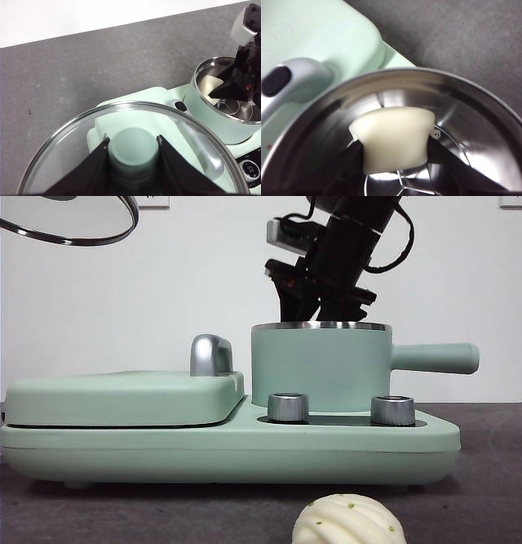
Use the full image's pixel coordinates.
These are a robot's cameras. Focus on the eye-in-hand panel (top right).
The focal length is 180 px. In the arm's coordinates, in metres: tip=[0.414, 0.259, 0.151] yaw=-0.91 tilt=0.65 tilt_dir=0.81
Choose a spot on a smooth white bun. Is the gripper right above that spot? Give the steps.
Smooth white bun: at (393, 139)
Where the gripper would land: (396, 141)
Offset right in the picture ≈ 0.001 m
Offset up in the picture ≈ 0.000 m
Picture right, in the arm's axes = (cos(yaw), sin(yaw)) = (cos(-0.91), sin(-0.91)) = (0.614, -0.790)
Picture up, in the arm's axes = (-sin(yaw), cos(yaw)) = (0.790, 0.614)
Move = offset right × picture right + offset up × picture up = 0.001 × (0.614, -0.790) + 0.000 × (0.790, 0.614) = (0.001, -0.001) m
New position = tip + move = (0.414, 0.259) + (0.001, -0.001) = (0.415, 0.258) m
Length of the move = √(0.001² + (-0.001)²) = 0.001 m
Lined up (within 0.02 m)? 0.001 < 0.02, so yes
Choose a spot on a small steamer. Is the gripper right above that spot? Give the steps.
Small steamer: at (473, 122)
Where the gripper would land: (396, 141)
Offset right in the picture ≈ 0.047 m
Offset up in the picture ≈ 0.010 m
Picture right, in the arm's axes = (cos(yaw), sin(yaw)) = (cos(-0.91), sin(-0.91)) = (0.614, -0.790)
Picture up, in the arm's axes = (-sin(yaw), cos(yaw)) = (0.790, 0.614)
Move = offset right × picture right + offset up × picture up = 0.047 × (0.614, -0.790) + 0.010 × (0.790, 0.614) = (0.037, -0.031) m
New position = tip + move = (0.414, 0.259) + (0.037, -0.031) = (0.451, 0.228) m
Length of the move = √(0.037² + (-0.031)²) = 0.048 m
Lined up (within 0.02 m)? 0.048 ≥ 0.02, so no
